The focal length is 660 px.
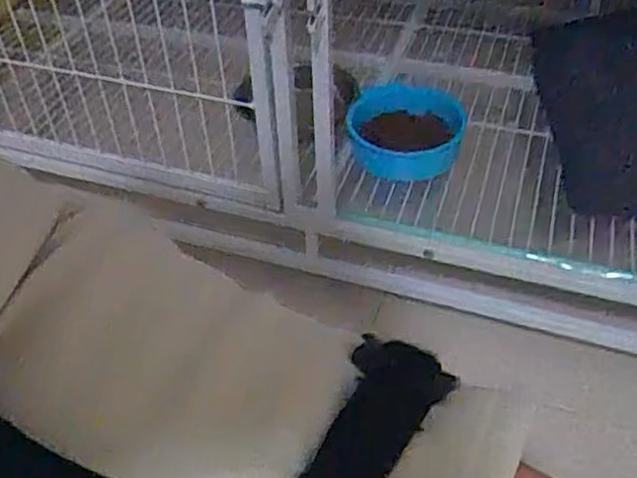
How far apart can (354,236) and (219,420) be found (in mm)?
479

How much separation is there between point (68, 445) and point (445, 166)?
1.823 ft

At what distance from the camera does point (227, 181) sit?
713mm

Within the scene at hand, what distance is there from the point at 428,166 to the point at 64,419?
55.3 centimetres

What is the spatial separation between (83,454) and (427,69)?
0.812 meters

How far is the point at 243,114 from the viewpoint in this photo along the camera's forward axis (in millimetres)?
703

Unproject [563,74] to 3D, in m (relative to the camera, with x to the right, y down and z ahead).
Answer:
(0.368, -0.247, 1.020)

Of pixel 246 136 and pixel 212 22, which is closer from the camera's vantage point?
pixel 212 22

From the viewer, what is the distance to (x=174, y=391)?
0.782 ft

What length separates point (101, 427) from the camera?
0.803ft

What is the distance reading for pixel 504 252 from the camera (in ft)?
2.160

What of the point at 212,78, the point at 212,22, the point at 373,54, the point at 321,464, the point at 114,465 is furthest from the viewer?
the point at 373,54

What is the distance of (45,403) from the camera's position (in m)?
0.250

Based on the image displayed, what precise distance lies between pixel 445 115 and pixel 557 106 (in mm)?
357

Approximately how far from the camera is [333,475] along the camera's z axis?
22.3 centimetres

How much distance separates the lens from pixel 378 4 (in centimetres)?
111.4

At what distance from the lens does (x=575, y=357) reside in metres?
0.707

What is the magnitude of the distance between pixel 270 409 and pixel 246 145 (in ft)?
1.736

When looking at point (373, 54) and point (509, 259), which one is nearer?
point (509, 259)

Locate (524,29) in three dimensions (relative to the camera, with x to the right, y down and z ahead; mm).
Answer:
(293, -299, 964)

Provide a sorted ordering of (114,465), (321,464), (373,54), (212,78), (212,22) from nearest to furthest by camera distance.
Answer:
1. (321,464)
2. (114,465)
3. (212,22)
4. (212,78)
5. (373,54)

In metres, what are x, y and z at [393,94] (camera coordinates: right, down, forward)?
(0.091, -0.176, 0.812)
